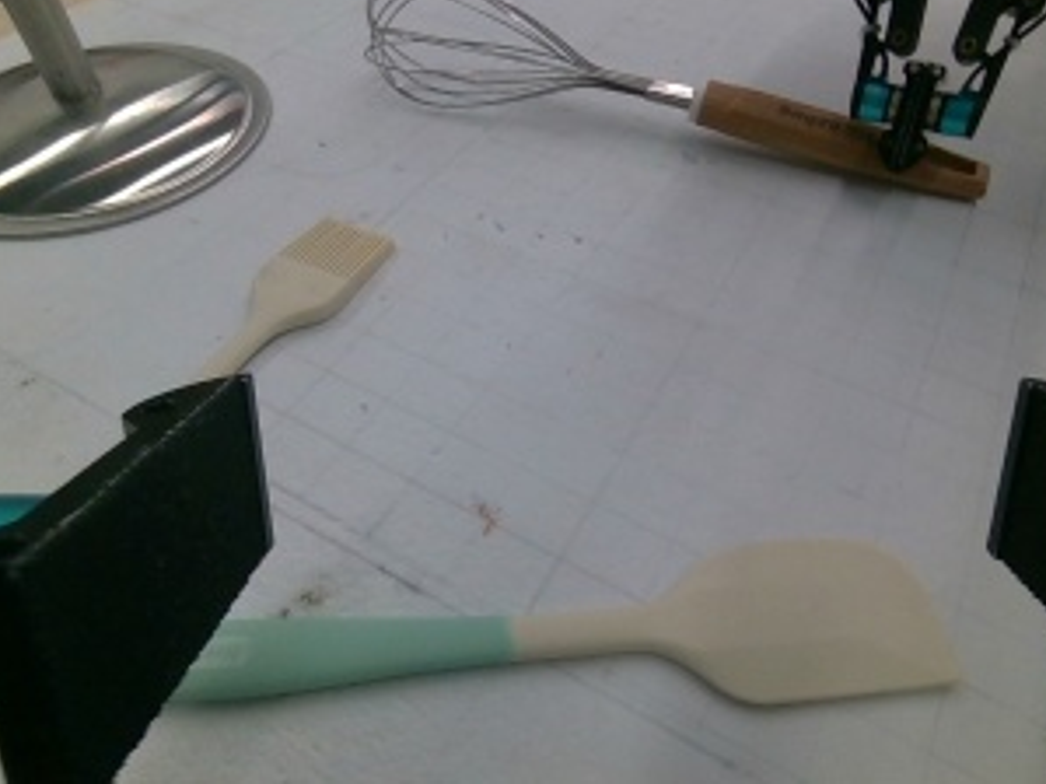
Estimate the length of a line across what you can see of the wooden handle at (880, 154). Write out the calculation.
Physical size ≈ 11.8 cm
Edge pixels: (700, 101), (985, 185)
Size in the image = √((985 - 700)² + (185 - 101)²) = 297 px
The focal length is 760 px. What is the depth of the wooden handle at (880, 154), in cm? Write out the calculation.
Depth = focal length × physical size / size in the image = 760 × 11.8 / 297 = 30.2 cm
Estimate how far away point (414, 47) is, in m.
0.383
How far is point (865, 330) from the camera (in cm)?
25.8
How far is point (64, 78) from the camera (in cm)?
30.4
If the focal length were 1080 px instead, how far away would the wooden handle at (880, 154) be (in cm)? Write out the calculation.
Depth = focal length × physical size / size in the image = 1080 × 11.8 / 297 = 42.9 cm
